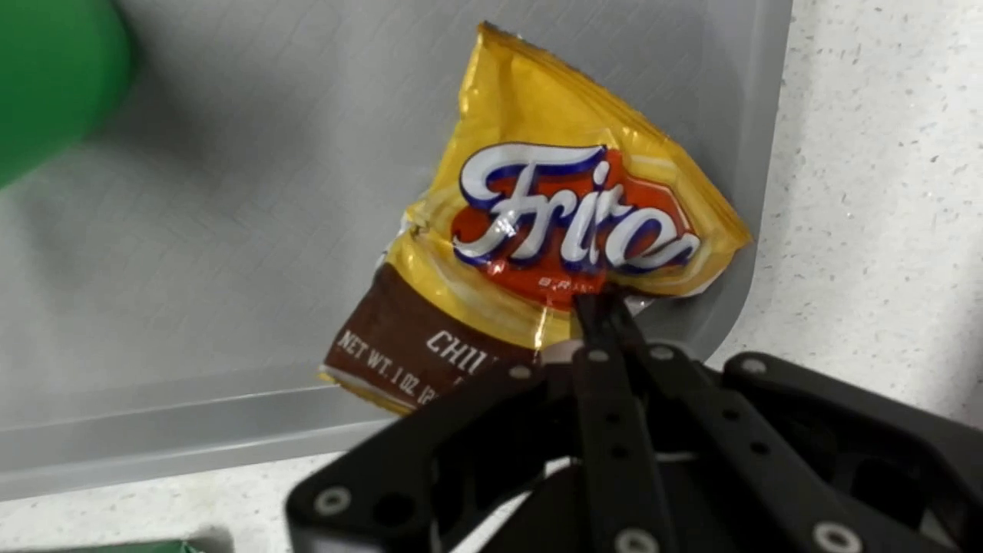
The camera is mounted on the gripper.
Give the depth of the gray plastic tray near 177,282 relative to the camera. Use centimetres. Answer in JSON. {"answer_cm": 19.3}
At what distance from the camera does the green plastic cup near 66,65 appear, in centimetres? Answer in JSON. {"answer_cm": 12.9}
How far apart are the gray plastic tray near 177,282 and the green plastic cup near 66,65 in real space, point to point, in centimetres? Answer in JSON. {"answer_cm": 8.3}
